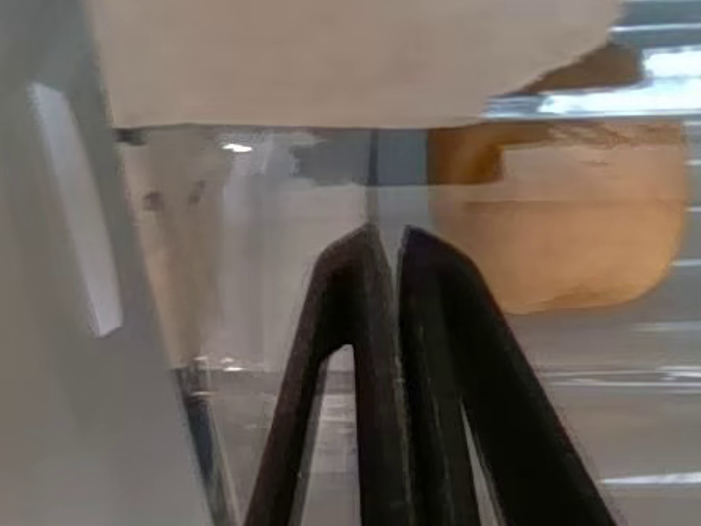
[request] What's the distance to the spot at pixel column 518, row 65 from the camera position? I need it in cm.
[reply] 11.6 cm
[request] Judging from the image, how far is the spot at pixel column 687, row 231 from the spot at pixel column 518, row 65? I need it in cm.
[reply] 10.0 cm
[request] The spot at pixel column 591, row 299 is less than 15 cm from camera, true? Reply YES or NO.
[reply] NO
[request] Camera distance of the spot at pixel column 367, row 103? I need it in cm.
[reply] 11.4 cm
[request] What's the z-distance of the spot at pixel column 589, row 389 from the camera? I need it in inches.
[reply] 8.3 in
